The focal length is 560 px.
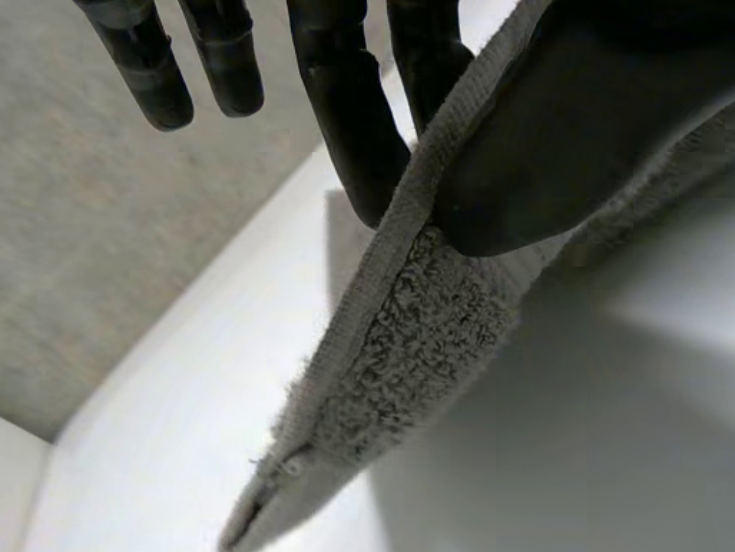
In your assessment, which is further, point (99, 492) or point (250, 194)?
point (250, 194)

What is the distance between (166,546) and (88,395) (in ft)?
1.42

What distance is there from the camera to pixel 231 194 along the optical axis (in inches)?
27.62

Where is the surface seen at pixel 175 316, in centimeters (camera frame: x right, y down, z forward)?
(-21.6, 4.5, 65.2)

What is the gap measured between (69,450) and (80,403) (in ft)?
0.35

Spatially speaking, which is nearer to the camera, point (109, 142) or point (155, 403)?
point (155, 403)

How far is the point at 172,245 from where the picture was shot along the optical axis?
0.69 metres

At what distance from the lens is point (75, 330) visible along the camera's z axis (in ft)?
2.21

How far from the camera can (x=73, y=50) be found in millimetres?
613

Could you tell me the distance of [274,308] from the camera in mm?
450

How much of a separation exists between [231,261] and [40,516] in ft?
0.97

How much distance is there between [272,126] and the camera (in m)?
0.70

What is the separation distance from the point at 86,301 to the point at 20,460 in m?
0.18

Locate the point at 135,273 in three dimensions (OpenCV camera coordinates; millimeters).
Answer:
(-274, -4, 683)

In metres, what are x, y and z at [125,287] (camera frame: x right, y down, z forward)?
(-0.285, 0.013, 0.682)

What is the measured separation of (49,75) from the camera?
2.002ft

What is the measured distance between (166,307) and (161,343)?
9.5 centimetres

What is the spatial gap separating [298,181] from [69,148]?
249mm

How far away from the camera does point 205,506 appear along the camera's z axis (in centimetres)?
32.0

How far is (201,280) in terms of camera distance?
2.235 ft

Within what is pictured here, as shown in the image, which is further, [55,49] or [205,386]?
[55,49]
